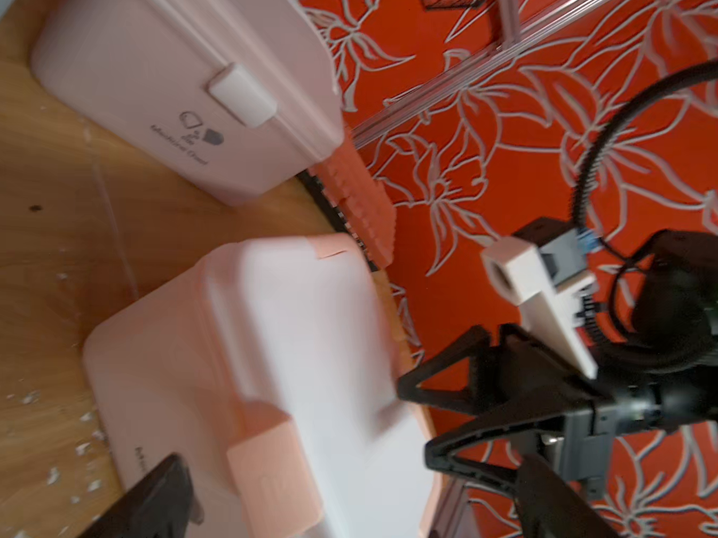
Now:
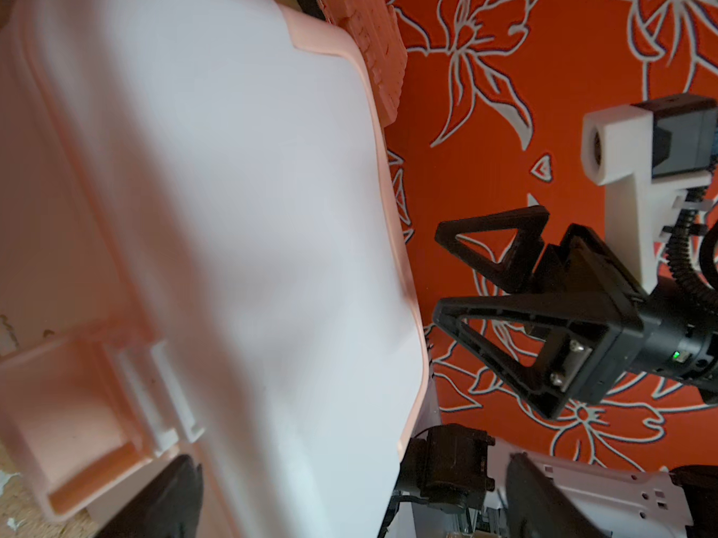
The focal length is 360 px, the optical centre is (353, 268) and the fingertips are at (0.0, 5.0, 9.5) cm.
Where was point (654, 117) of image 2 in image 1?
[537, 246]
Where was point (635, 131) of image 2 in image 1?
[528, 260]
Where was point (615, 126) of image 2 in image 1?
[513, 261]
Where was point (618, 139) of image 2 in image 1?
[519, 270]
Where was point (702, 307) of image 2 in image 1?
[633, 369]
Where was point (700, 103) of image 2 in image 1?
[563, 227]
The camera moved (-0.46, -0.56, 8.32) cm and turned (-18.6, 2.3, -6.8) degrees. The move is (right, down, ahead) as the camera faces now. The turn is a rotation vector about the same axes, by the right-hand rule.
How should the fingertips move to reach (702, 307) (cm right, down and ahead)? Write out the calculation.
Same point in image 1: (633, 369)
Lens distortion: small
Without the rotation = (633, 369) rotated by (18.6, -2.3, 6.8) degrees = (592, 278)
Disparity in x = 592 - 702 = -110 px
Pixels from centre = 592 - 353 = 239 px
Depth = (focal length * move right - pixels from centre * move ahead) / disparity = (360 * (-0.46) - 239 * 8.32) / (-110) = (-165.6 - 1988.48) / (-110) = -2154.08 / (-110) = 19.6 cm
Right of the camera ~ 19.1 cm
Down from the camera ~ 2.0 cm
From the fingertips = (right, down, depth) - fingertips = (19.1, 2.0, 19.6) - (0.0, 5.0, 9.5) = (19.1, -3.0, 10.1) cm
Between the fingers? no
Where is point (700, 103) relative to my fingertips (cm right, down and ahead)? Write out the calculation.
Same point in image 1: (563, 227)
Lens distortion: small
Without the rotation = (563, 227) rotated by (18.6, -2.3, 6.8) degrees = (571, 130)
Disparity in x = 571 - 700 = -129 px
Pixels from centre = 571 - 353 = 218 px
Depth = (focal length * move right - pixels from centre * move ahead) / disparity = (360 * (-0.46) - 218 * 8.32) / (-129) = (-165.6 - 1813.76) / (-129) = -1979.36 / (-129) = 15.3 cm
Right of the camera ~ 14.8 cm
Down from the camera ~ -6.6 cm
From the fingertips = (right, down, depth) - fingertips = (14.8, -6.6, 15.3) - (0.0, 5.0, 9.5) = (14.8, -11.6, 5.8) cm
Between the fingers? no
